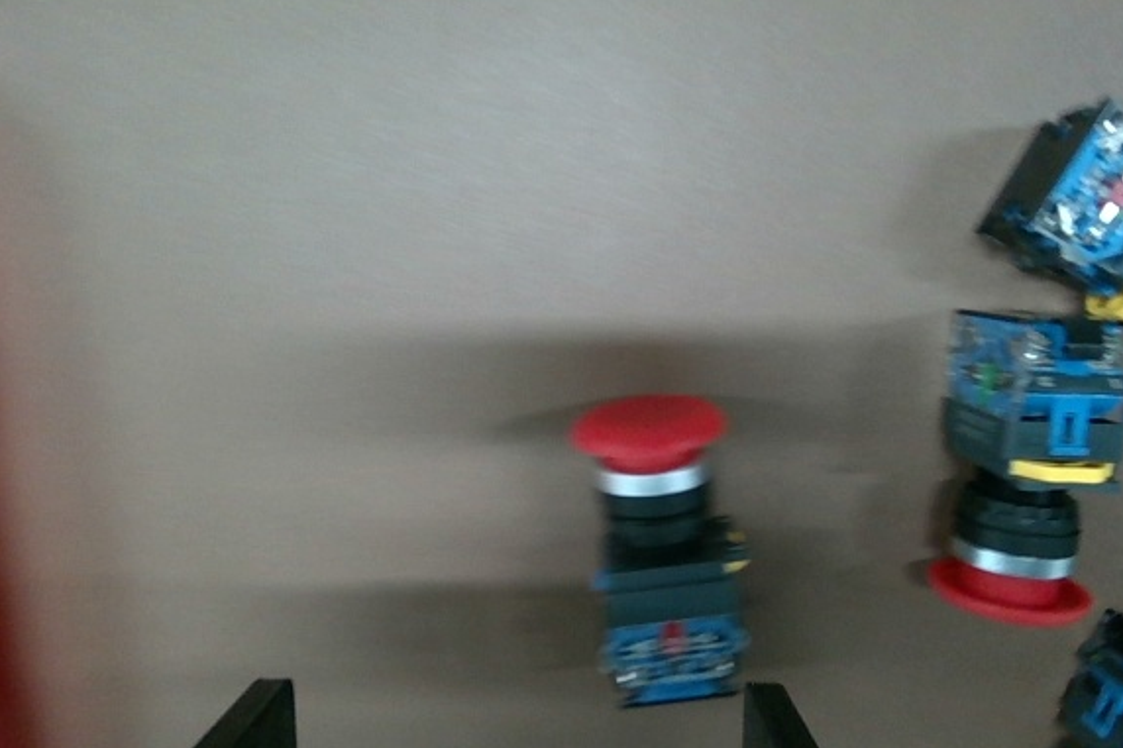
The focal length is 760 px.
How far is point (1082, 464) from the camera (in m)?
0.182
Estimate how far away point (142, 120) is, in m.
0.199
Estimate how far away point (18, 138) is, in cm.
20.0
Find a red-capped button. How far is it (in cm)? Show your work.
Position in the image: (639, 432)
Edge pixels: (572, 434), (721, 434)
Size in the image = 721 - 572 = 149 px
Real size ~ 3.7 cm
Distance = focal length * real size / size in the image = 760 * 3.7 / 149 = 18.9 cm
